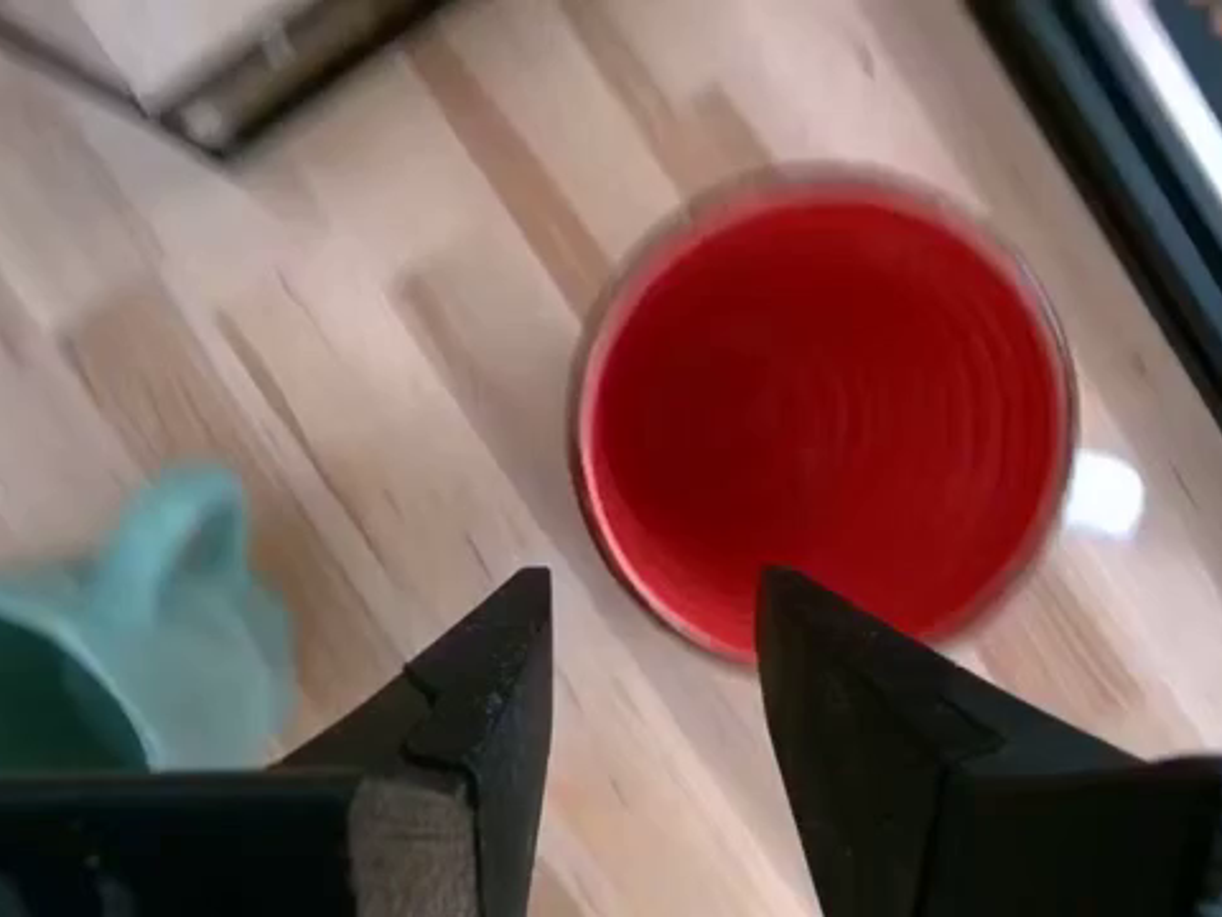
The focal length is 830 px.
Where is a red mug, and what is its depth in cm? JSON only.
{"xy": [892, 467], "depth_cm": 16.4}
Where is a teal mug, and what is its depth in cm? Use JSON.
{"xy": [100, 663], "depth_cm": 15.1}
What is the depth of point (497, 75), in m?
0.236
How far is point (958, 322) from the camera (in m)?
0.148
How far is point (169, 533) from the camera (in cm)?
16.7
